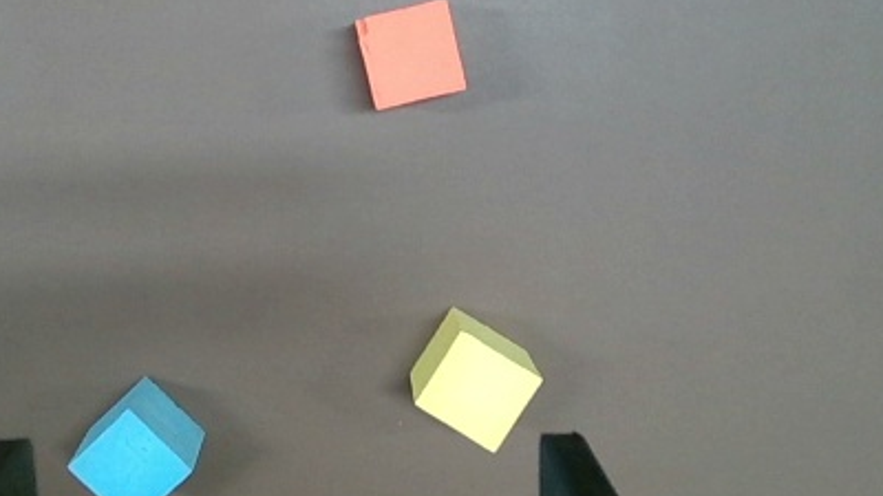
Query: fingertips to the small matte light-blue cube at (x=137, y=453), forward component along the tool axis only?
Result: Around 38.1cm to go.
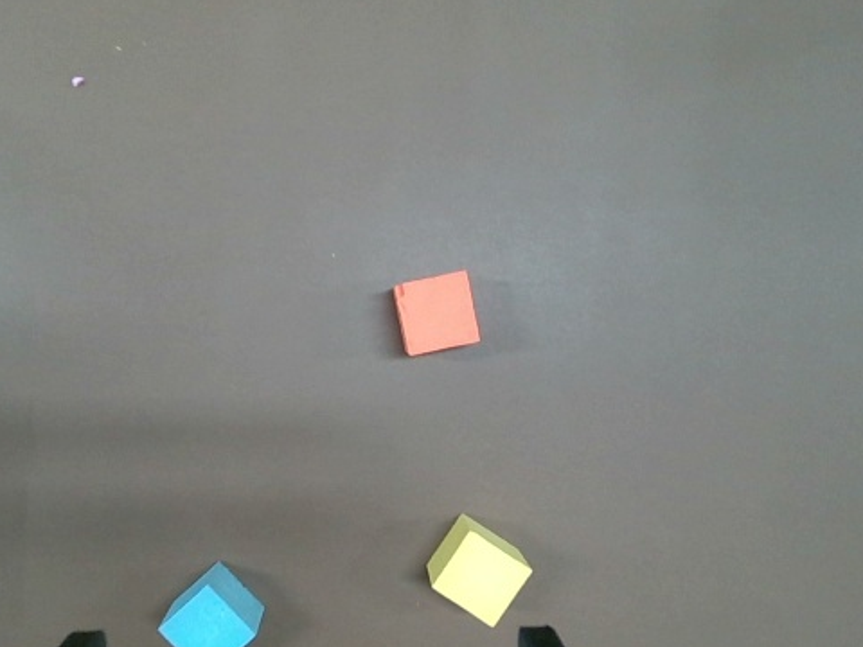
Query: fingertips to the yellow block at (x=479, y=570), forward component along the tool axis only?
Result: Around 40.2cm to go.
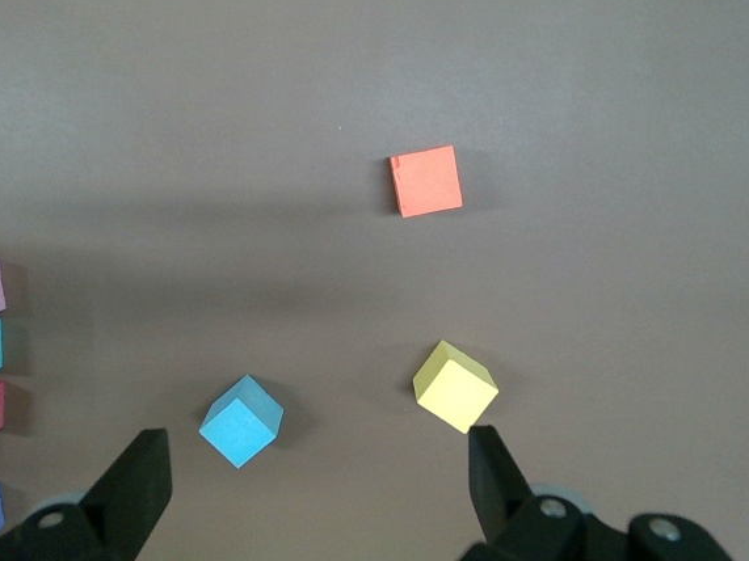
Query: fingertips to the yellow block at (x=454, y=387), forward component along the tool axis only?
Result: Around 34.7cm to go.
